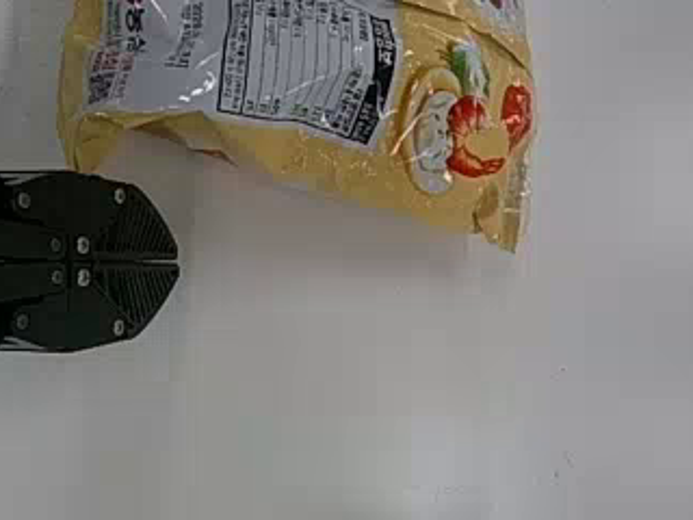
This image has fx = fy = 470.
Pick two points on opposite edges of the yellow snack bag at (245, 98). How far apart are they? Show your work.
True size ≈ 20.9 cm
Edges: (60, 80), (532, 127)
Size in pixels = √((532 − 60)² + (127 − 80)²) = 474 px
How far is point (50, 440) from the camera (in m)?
0.18
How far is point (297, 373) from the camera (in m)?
0.22
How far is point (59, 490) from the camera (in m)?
0.18
